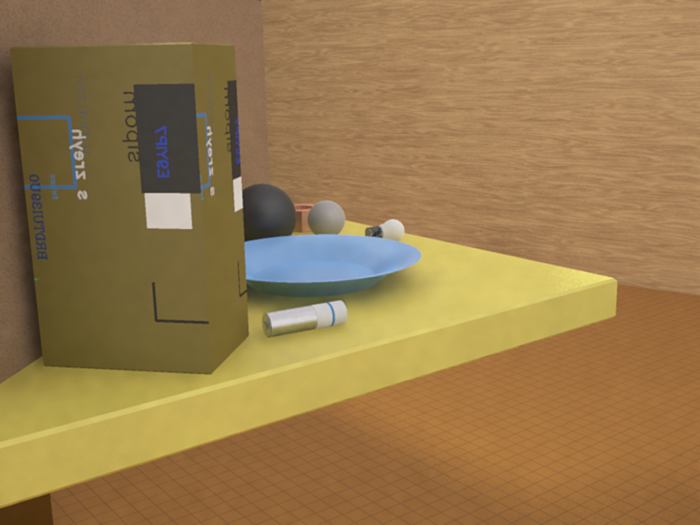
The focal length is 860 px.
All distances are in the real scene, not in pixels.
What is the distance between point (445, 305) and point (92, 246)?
0.230 m

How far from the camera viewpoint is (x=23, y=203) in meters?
0.455

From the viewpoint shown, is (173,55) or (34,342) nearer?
(173,55)

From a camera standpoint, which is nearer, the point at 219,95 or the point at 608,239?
the point at 219,95

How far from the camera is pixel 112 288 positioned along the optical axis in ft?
1.448

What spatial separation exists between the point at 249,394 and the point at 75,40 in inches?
9.35

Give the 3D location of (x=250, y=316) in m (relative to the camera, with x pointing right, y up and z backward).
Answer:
(-0.063, -0.034, -0.543)

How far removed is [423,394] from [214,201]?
237.8 centimetres

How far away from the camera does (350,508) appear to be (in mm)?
2063

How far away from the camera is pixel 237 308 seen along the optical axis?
1.575ft

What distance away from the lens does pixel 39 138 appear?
1.412ft

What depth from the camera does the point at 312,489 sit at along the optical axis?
2158 mm

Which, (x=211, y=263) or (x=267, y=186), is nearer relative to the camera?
(x=211, y=263)

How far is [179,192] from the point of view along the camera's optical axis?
42.3 cm

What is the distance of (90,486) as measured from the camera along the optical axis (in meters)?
2.198

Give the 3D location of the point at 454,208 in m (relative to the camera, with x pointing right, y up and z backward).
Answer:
(0.544, 0.283, -4.488)

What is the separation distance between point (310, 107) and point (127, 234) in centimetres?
457.7

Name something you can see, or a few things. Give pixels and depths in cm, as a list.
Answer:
- plate (323, 263): 66.4 cm
- battery (304, 319): 50.4 cm
